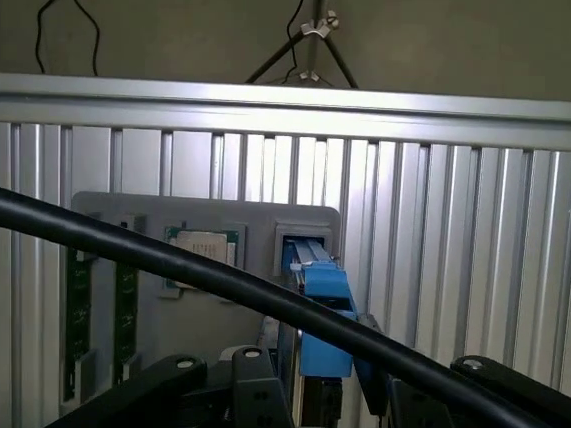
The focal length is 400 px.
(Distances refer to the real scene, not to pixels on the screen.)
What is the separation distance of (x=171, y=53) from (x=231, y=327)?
1057 mm

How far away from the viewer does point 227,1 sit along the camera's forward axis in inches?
45.51

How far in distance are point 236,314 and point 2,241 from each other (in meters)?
0.195

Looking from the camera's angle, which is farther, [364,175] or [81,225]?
[364,175]

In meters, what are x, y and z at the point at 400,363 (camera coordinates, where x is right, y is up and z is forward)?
(0.024, -0.032, 0.082)

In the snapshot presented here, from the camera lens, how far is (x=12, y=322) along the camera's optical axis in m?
0.312

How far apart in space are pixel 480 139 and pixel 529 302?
13.4cm

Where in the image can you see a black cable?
(219, 270)

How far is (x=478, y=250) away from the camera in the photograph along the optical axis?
303 millimetres

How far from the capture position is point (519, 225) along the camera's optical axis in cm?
30.6

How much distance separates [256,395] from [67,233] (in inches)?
2.01

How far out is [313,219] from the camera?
0.294 meters

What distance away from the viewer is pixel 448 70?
118.2 cm

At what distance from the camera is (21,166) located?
1.003 feet

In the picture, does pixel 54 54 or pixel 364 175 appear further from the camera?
pixel 54 54

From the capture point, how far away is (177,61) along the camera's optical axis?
1.151 metres

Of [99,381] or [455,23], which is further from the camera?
[455,23]

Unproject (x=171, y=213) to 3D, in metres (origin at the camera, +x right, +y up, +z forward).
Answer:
(-0.085, 0.000, 0.293)
